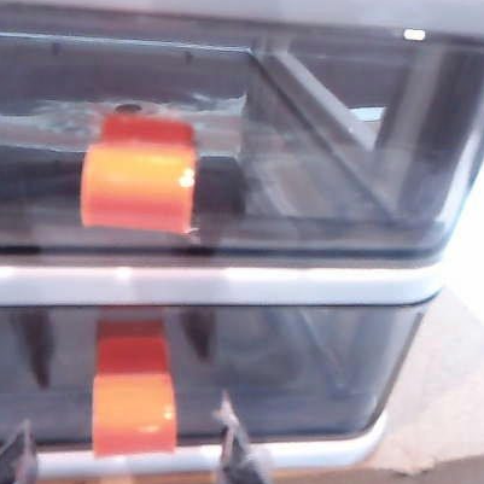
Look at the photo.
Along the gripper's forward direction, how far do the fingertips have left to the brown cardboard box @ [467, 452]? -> Around 33 mm.
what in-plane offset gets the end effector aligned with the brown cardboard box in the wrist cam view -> 83 mm to the right / 39 mm down.
